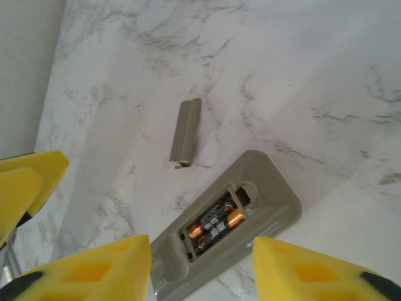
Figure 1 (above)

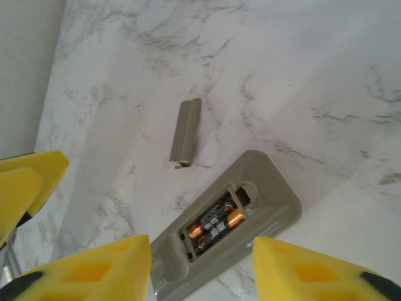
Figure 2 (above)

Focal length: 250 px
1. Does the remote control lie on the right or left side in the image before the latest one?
right
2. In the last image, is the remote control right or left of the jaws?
right
